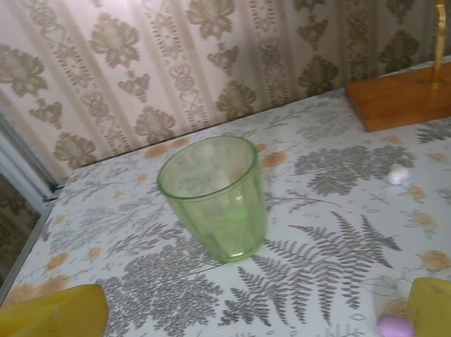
How far away does the green cup sit from the point where this was shot? approx. 0.210 meters
How far away does the pink earbud @ (395, 328) sit from the point where this was shot? approx. 0.189 meters
How far away does the white earbud @ (398, 175) sit from the point where this was shot? approx. 0.296 meters
